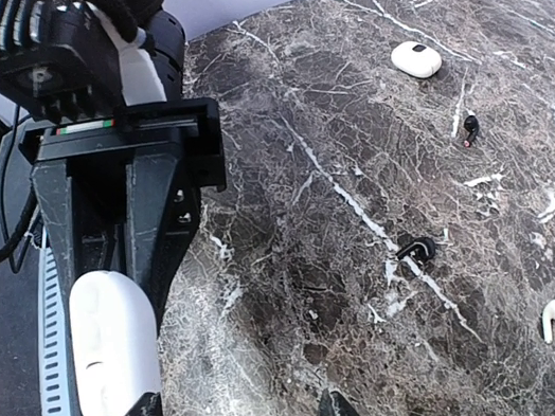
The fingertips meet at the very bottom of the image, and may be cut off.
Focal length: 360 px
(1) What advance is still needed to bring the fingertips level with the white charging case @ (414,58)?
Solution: 12.1 in.
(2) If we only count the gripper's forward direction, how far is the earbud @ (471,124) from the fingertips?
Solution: 8.9 in.
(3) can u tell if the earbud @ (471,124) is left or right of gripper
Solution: Right.
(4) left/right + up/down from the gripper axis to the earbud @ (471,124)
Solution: Right: 8.3 in, then up: 2.1 in.
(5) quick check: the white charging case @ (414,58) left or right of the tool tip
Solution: Right.
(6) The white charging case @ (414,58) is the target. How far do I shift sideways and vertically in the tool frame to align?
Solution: Right: 7.2 in, then up: 4.2 in.
